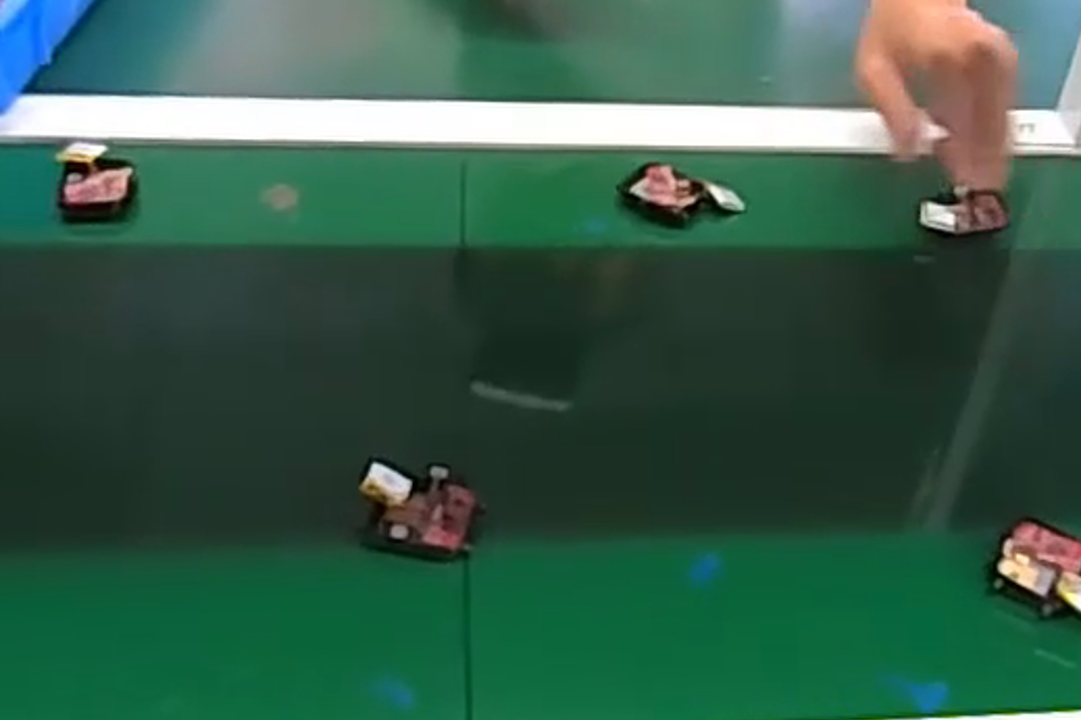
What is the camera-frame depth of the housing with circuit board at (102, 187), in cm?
75.6
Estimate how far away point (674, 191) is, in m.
0.792
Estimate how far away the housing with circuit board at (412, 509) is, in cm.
59.8
